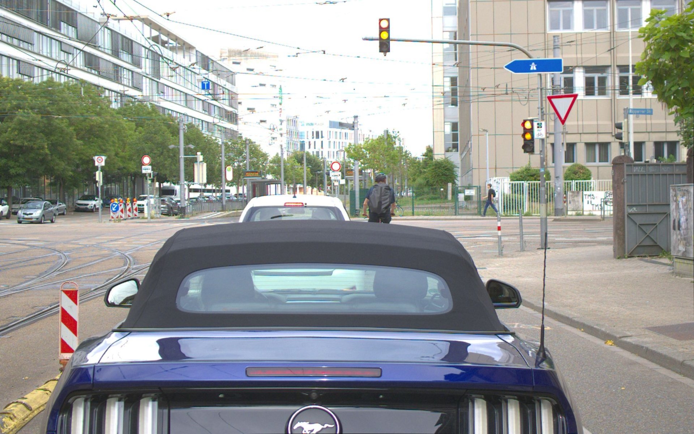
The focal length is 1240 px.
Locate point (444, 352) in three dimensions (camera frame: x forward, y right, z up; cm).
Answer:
(416, 33, -46)

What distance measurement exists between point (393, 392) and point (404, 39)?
26.5m

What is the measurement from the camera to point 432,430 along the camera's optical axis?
11.8 ft

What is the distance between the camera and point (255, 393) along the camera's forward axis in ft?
11.7

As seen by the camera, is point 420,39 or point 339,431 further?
point 420,39

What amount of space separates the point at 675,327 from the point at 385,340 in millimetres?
9814

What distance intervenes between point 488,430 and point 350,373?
45 centimetres

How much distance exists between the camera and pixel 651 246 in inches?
922

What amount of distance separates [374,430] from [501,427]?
451 mm

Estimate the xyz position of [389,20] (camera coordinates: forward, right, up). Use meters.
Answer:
(29.22, 1.05, 4.49)

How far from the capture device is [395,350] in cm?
407

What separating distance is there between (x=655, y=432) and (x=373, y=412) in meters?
4.89

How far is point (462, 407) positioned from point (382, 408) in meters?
0.26

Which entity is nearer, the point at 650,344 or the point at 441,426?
the point at 441,426

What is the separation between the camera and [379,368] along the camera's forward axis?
385cm

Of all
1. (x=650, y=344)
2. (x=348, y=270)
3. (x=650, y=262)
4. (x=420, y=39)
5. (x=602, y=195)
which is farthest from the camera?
(x=602, y=195)

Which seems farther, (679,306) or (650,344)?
(679,306)

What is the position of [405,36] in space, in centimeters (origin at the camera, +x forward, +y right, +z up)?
(2978, 145, 421)

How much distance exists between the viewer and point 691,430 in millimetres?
8102

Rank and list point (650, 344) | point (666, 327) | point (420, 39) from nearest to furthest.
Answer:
point (650, 344) < point (666, 327) < point (420, 39)

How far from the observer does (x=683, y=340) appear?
12.1 meters

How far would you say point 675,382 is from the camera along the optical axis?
10.2 meters

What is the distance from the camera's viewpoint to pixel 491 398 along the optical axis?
3631 millimetres
